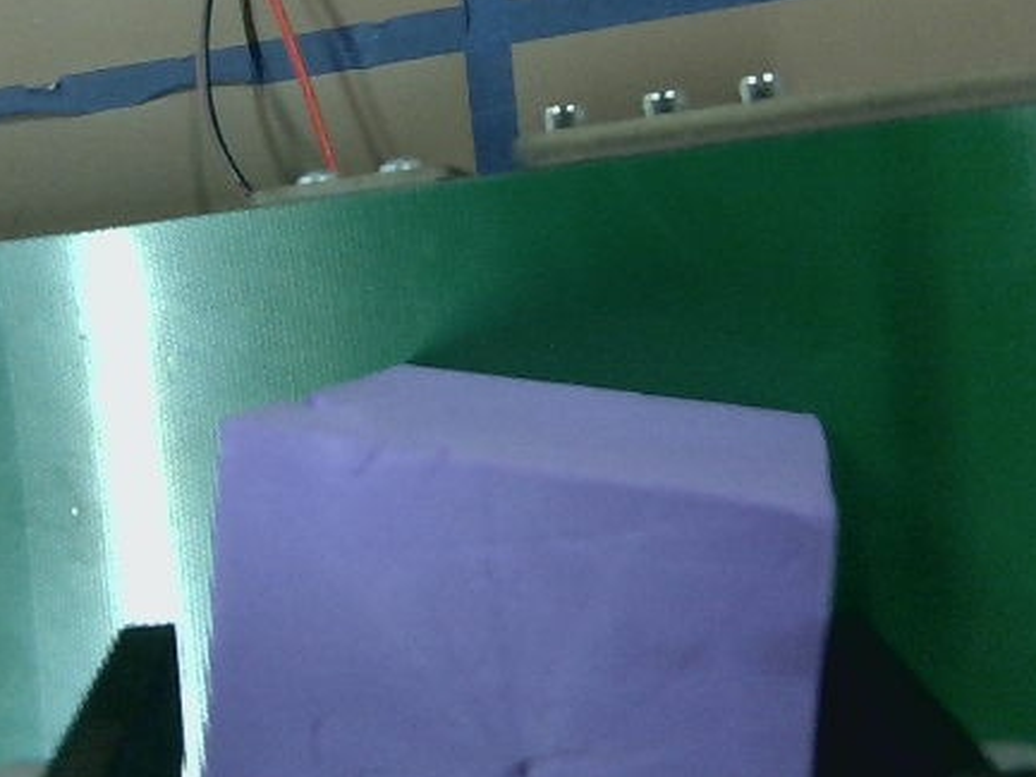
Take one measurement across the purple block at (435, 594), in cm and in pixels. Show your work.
Physical size ≈ 7.0 cm
Edges: (214, 594), (829, 594)
Size in the image = 829 - 214 = 615 px
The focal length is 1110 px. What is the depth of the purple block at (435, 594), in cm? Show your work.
Depth = focal length * physical size / size in the image = 1110 * 7.0 / 615 = 12.6 cm
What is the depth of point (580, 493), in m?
0.121
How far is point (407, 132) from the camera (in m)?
0.243
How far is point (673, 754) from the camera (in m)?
0.120
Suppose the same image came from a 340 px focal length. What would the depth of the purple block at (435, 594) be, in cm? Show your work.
Depth = focal length * physical size / size in the image = 340 * 7.0 / 615 = 3.9 cm
